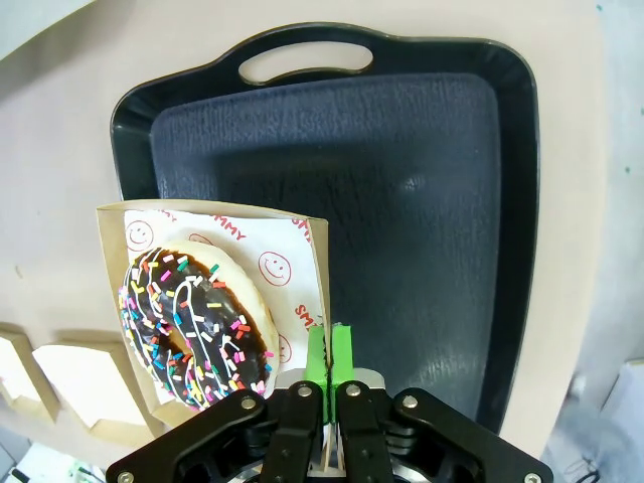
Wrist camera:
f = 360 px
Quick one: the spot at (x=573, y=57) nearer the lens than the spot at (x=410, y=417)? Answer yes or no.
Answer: no
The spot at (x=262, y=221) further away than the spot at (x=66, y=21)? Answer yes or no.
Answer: no
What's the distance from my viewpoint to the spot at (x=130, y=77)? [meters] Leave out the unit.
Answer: 0.236
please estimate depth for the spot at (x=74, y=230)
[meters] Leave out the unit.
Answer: 0.289
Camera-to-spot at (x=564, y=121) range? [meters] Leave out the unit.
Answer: 0.210
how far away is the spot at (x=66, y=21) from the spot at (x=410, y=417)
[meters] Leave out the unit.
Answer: 0.377
